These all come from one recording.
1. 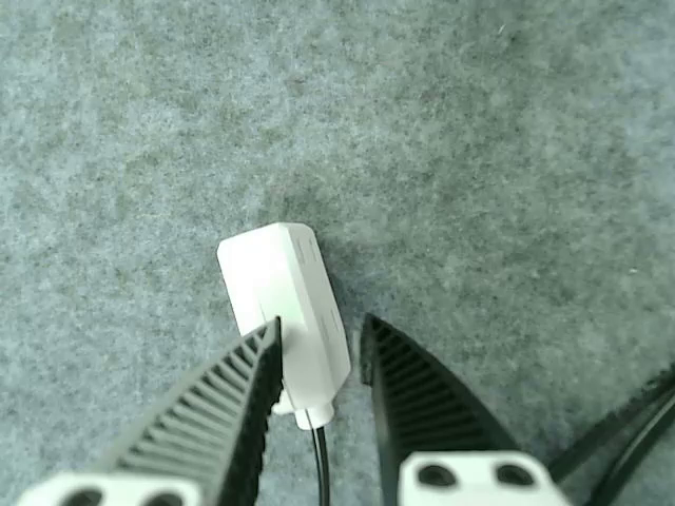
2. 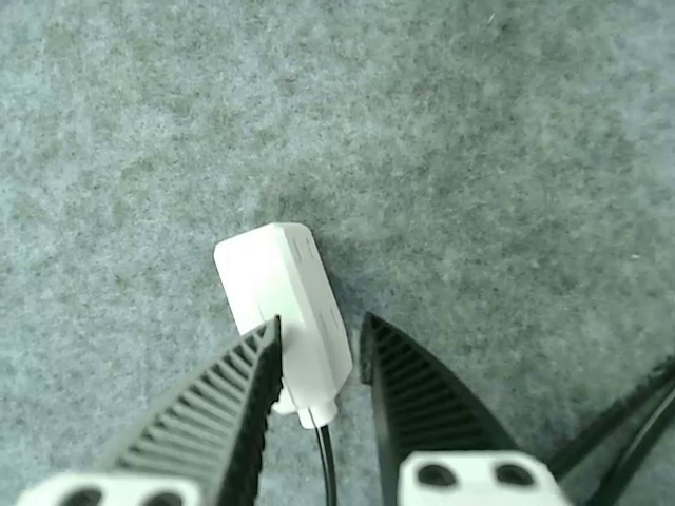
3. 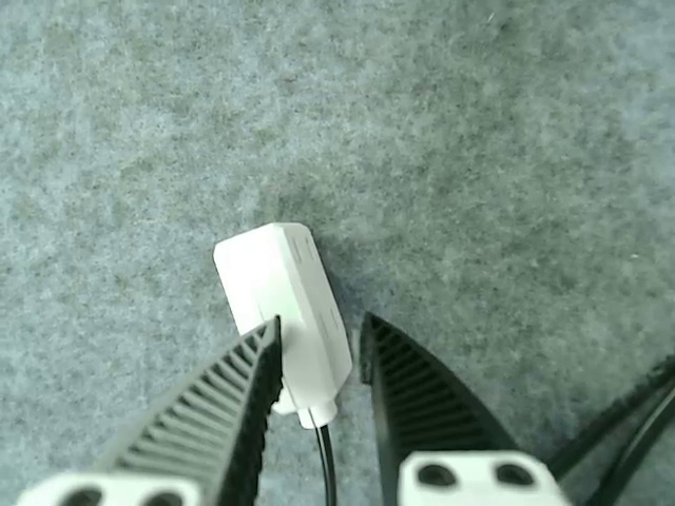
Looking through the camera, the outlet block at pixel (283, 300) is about 12.7cm away.
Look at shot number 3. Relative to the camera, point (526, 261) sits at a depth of 14.6cm.
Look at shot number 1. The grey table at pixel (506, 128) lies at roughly 14.9cm from the camera.
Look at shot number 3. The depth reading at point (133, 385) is 15.4cm.
